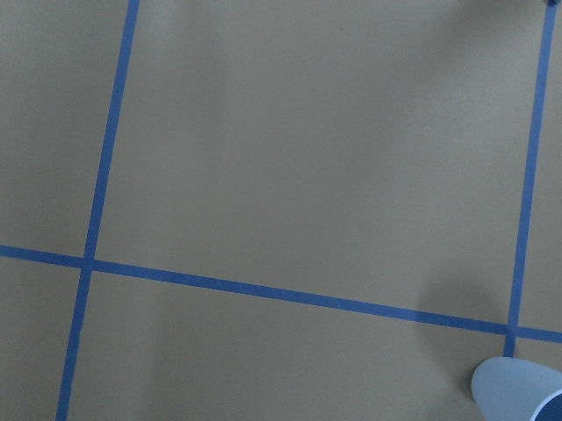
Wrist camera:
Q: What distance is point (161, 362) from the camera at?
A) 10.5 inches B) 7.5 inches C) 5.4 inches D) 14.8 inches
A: D
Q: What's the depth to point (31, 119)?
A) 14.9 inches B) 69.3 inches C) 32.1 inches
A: A
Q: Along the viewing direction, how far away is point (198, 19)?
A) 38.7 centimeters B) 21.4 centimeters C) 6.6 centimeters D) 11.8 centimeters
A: A
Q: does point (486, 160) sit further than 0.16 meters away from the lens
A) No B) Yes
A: B
